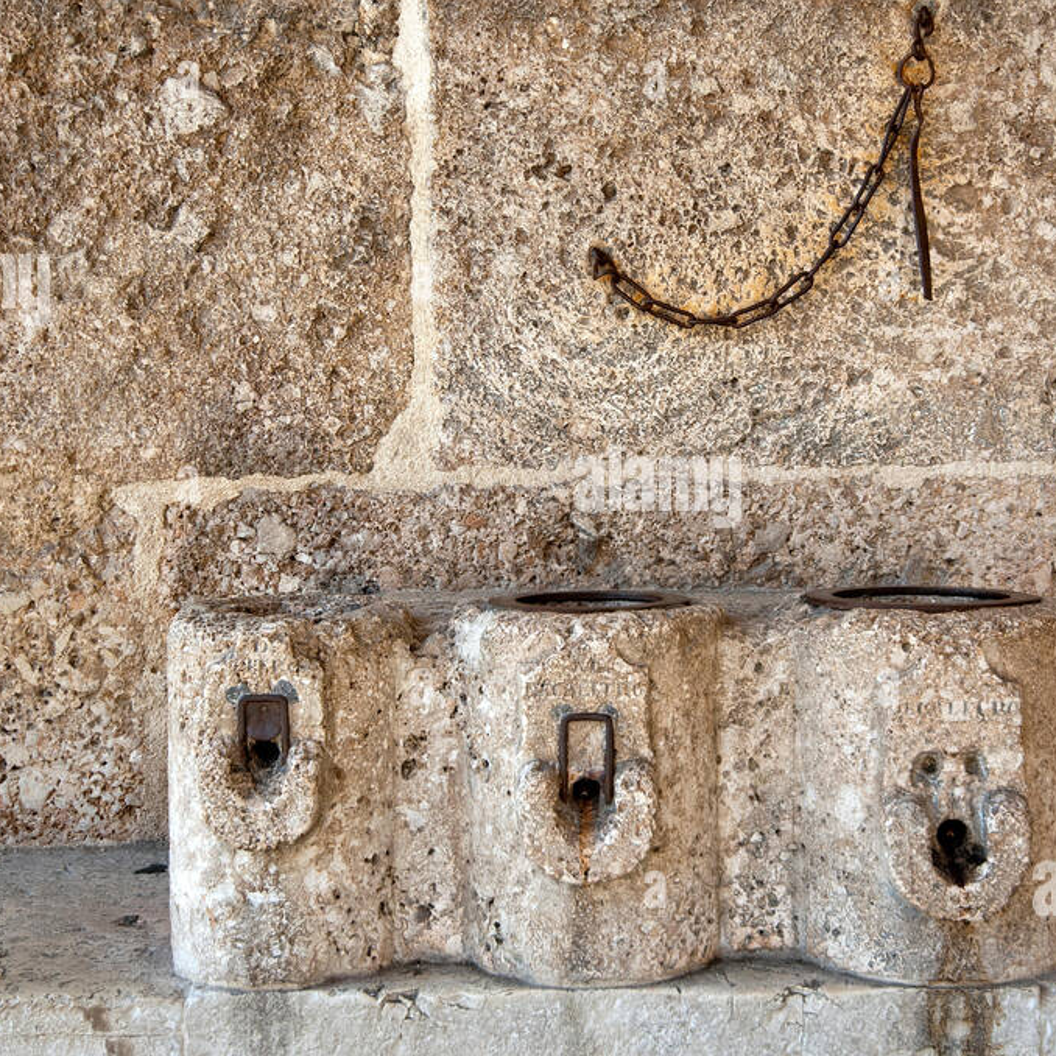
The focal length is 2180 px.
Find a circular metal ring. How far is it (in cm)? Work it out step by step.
Pixel: (918, 598)
Edge pixels: (806, 598), (1041, 598)
Apparent size = 1041 - 806 = 235 px
True size ≈ 25.9 cm
Depth = focal length * true size / apparent size = 2180 * 25.9 / 235 = 240.3 cm
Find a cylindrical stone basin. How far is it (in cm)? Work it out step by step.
Pixel: (933, 781)
Edge pixels: (929, 983), (938, 591)
Apparent size = sqrt((938 - 929)^2 + (983 - 591)^2) = 392 px
True size ≈ 40.4 cm
Depth = focal length * true size / apparent size = 2180 * 40.4 / 392 = 224.7 cm
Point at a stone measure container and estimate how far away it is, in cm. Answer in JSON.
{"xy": [622, 782], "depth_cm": 221.7}
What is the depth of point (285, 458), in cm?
267.1
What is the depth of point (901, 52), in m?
2.637
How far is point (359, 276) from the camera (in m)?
2.656
